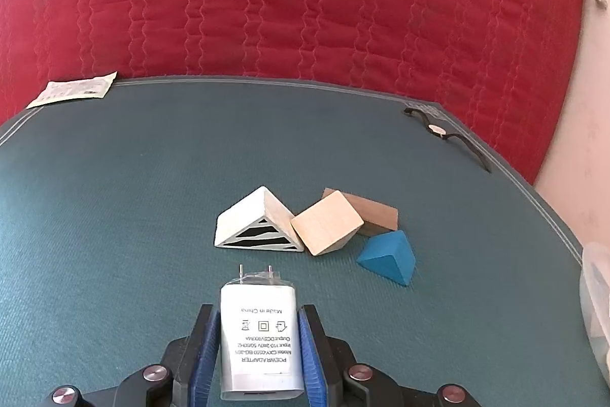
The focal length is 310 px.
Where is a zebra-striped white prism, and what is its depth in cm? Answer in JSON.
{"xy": [258, 222], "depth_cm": 18.5}
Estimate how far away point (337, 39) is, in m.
0.470
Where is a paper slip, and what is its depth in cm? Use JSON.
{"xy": [57, 91], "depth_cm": 41.1}
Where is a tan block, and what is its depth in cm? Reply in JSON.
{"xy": [325, 226], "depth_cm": 19.7}
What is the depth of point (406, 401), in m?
0.071
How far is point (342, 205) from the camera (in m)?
0.198
